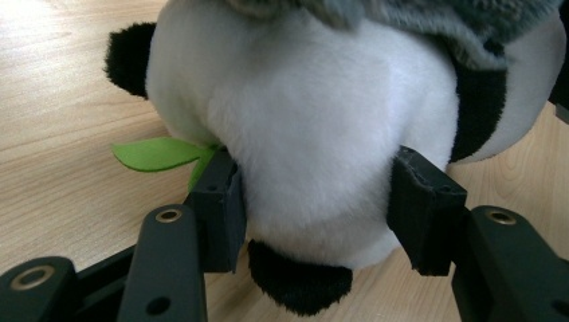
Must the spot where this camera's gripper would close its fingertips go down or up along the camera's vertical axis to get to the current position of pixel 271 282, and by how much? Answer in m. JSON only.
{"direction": "down", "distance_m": 0.035}

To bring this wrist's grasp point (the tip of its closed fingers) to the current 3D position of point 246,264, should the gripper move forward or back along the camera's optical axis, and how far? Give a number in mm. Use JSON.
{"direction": "forward", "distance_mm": 27}

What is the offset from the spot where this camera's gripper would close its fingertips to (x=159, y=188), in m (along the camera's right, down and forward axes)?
(-0.073, 0.012, 0.033)

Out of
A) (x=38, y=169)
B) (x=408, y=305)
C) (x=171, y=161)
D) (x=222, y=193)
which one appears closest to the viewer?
(x=222, y=193)

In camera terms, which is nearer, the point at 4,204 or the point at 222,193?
the point at 222,193

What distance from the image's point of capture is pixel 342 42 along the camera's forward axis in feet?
0.284

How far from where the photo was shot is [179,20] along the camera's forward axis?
0.289ft

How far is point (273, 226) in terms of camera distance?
0.084 m

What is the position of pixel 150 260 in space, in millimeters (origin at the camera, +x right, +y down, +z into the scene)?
(-25, 19, 54)

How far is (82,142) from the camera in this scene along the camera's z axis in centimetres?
14.5

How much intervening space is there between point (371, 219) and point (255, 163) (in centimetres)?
3.6

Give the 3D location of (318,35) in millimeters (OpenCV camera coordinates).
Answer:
(10, -37, 86)

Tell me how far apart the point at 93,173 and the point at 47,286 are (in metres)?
0.100

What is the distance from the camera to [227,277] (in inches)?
5.23

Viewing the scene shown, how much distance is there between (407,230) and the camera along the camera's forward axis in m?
0.073

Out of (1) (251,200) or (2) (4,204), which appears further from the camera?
(2) (4,204)

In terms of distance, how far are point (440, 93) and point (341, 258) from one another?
0.062m

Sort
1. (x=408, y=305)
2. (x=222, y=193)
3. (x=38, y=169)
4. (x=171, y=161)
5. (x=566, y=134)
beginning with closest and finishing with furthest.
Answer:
(x=222, y=193) → (x=171, y=161) → (x=38, y=169) → (x=408, y=305) → (x=566, y=134)

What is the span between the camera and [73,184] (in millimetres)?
132

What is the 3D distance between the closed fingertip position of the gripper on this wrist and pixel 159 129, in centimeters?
9.9

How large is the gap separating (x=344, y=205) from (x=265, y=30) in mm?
57

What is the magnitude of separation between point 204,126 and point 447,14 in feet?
0.284

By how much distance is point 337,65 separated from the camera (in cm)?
8.3

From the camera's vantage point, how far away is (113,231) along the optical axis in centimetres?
12.7

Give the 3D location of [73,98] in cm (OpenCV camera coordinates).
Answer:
(-11.4, -3.4, 15.6)

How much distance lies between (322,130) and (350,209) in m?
0.023

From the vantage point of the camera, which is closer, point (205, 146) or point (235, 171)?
point (235, 171)
